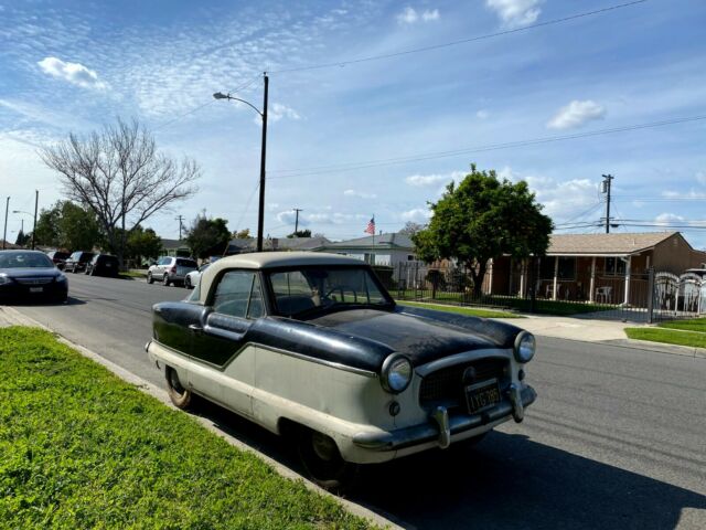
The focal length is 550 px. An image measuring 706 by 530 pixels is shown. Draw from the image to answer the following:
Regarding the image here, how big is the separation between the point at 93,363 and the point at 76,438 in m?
3.18

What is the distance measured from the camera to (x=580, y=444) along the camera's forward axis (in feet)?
16.4

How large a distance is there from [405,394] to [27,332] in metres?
7.87

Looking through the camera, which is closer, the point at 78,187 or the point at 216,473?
the point at 216,473

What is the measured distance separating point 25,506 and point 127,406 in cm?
202

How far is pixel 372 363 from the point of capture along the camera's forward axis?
3357 mm

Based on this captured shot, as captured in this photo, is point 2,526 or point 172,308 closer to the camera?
point 2,526

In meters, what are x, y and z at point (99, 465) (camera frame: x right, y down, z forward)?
(-1.66, 1.32, 3.64)

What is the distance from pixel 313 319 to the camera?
4.41 meters

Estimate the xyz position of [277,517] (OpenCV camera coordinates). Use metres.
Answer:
(-0.43, 1.45, 3.19)

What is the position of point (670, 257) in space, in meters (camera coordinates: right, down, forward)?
(16.78, -0.38, 29.31)

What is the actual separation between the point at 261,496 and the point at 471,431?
4.66 ft

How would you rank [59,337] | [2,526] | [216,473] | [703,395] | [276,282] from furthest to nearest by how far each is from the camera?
[59,337], [703,395], [276,282], [216,473], [2,526]

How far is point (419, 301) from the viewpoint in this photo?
23.2m

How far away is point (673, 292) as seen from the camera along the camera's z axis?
22.2 m

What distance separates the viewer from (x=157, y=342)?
598 centimetres

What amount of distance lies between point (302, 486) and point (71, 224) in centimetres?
7363

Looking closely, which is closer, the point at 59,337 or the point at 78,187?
the point at 59,337

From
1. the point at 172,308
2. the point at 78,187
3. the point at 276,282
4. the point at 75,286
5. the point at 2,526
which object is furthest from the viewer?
the point at 78,187

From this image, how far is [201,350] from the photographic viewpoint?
4.99 metres

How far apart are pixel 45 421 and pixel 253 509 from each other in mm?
2257

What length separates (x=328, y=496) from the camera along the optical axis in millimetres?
3637

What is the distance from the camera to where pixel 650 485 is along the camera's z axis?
4.12 m
